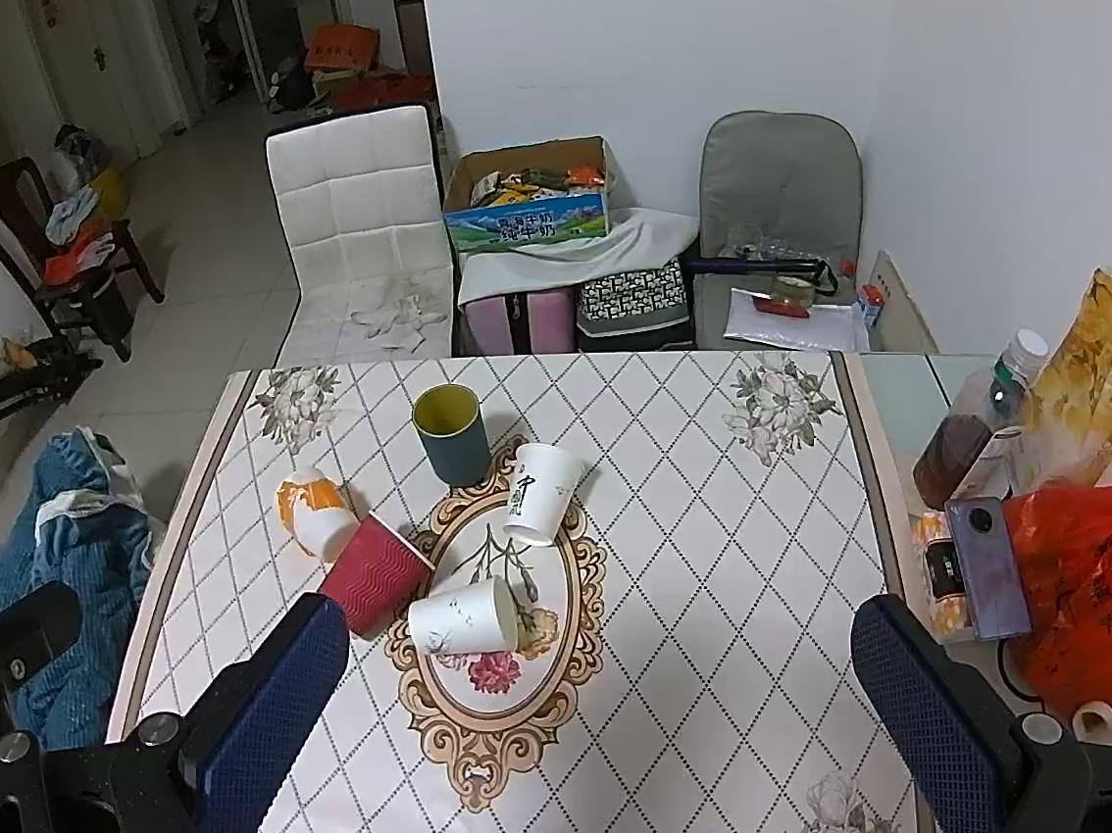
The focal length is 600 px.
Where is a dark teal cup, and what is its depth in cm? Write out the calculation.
Position in the image: (448, 419)
Endpoints: (439, 385), (465, 487)
Size in pixels = sqrt((465 - 439)^2 + (487 - 385)^2) = 105 px
Physical size ≈ 11.4 cm
Depth = focal length * physical size / size in pixels = 600 * 11.4 / 105 = 65.1 cm
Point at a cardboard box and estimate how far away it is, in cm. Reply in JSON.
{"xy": [574, 217], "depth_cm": 117.5}
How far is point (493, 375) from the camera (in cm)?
76.0
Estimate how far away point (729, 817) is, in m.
0.431
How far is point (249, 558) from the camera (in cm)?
59.5
